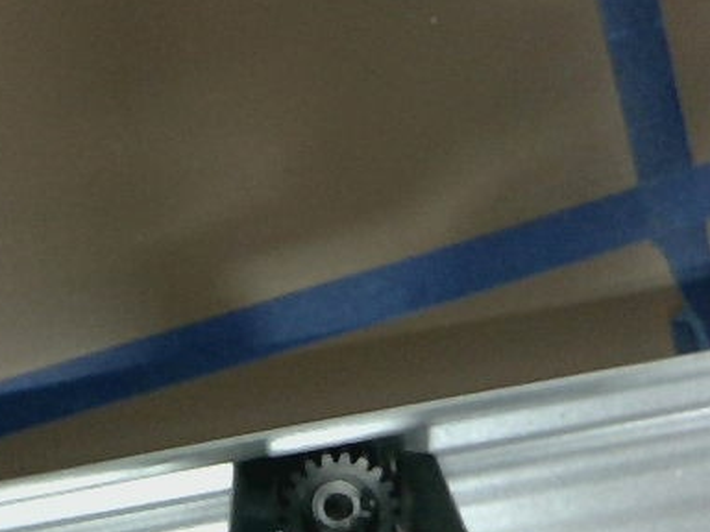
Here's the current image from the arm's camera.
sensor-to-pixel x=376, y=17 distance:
14.1 cm
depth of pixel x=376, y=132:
14.5 cm
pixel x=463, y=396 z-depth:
15.2 cm
